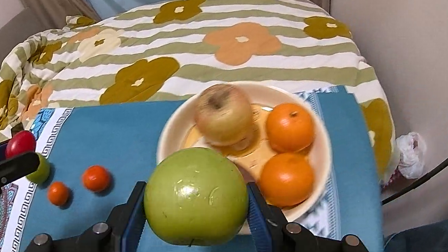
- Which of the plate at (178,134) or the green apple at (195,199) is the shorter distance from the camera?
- That would be the green apple.
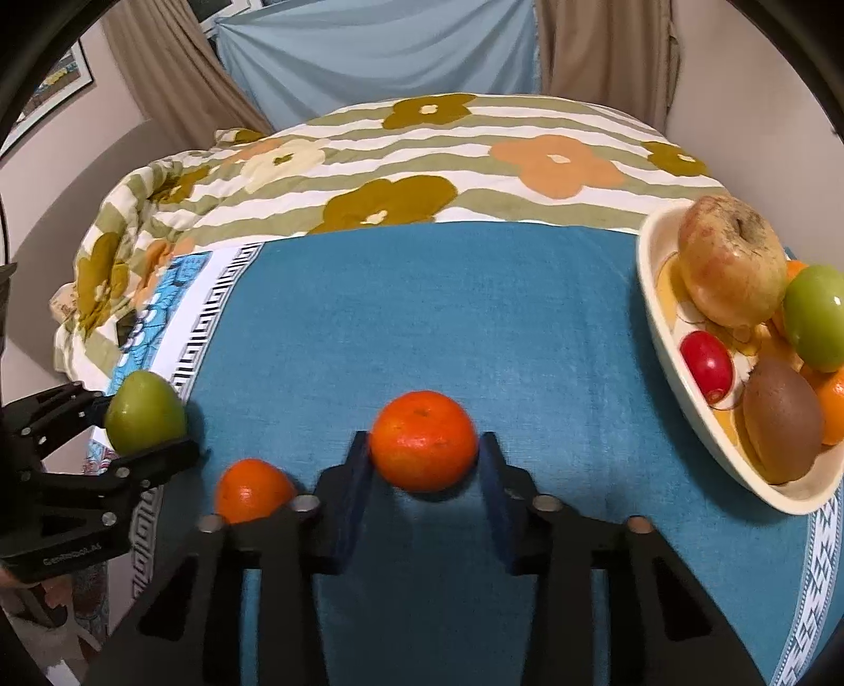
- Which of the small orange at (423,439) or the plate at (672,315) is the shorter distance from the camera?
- That would be the small orange.
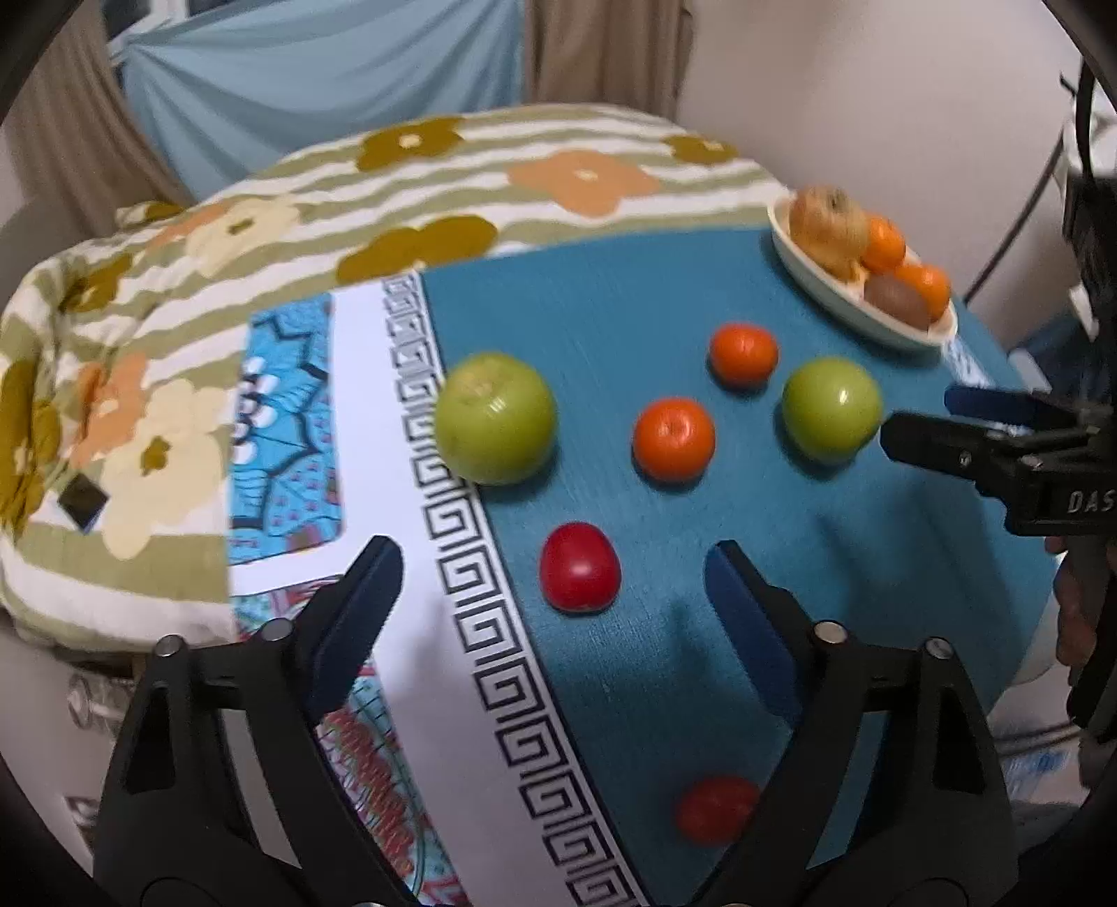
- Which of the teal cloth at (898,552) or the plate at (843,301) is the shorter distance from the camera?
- That would be the teal cloth.
